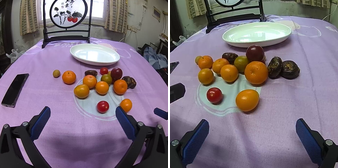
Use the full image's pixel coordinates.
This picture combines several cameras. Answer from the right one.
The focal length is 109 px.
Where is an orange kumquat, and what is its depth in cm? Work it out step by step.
Position in the image: (247, 100)
Opposite edges: (235, 100), (258, 100)
Span in the image = 258 - 235 = 23 px
True span: about 3.7 cm
Depth = focal length * true span / span in the image = 109 * 3.7 / 23 = 17.5 cm
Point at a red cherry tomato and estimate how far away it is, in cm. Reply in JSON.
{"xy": [214, 95], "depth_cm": 18.4}
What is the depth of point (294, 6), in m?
0.834
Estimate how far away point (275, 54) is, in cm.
28.6
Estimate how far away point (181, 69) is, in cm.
31.5
